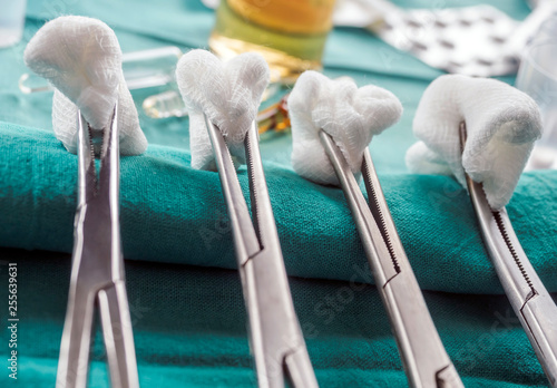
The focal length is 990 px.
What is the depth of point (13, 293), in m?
0.231
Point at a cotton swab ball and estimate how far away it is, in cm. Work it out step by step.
Position in the image: (85, 79)
Opposite edges: (52, 20), (127, 154)
Size in the image = √((127 − 52)² + (154 − 20)²) = 154 px
Real size ≈ 3.6 cm
Distance from the camera = focal length × real size / size in the image = 990 × 3.6 / 154 = 23.1 cm
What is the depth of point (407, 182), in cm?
28.2
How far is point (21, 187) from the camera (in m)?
0.230
